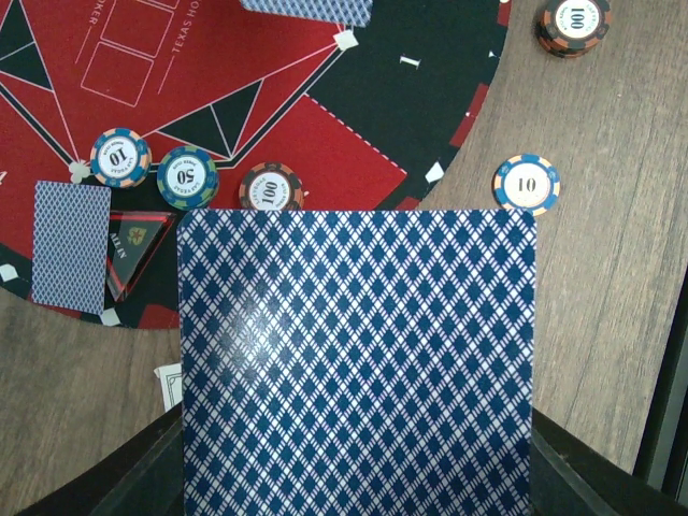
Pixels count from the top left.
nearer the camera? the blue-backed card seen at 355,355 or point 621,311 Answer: blue-backed card seen at 355,355
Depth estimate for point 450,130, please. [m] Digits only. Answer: 0.270
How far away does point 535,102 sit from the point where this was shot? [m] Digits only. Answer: 0.268
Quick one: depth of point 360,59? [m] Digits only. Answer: 0.278
